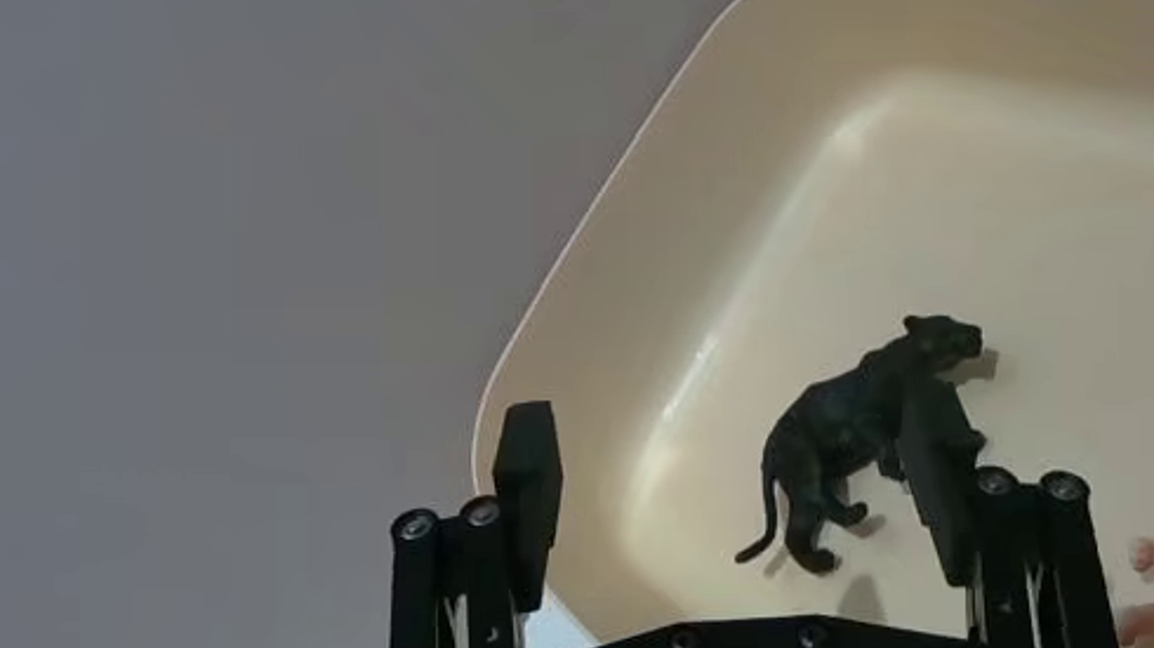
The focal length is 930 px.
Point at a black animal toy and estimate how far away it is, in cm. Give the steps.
Location: (837, 427)
Edge pixels: (785, 540), (921, 317)
Apparent span = sqrt((921 - 785)^2 + (540 - 317)^2) = 261 px
Real span ≈ 8.9 cm
Depth = focal length * real span / apparent span = 930 * 8.9 / 261 = 31.7 cm
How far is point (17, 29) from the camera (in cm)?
22.2
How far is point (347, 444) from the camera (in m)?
0.308
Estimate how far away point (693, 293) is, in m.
0.378
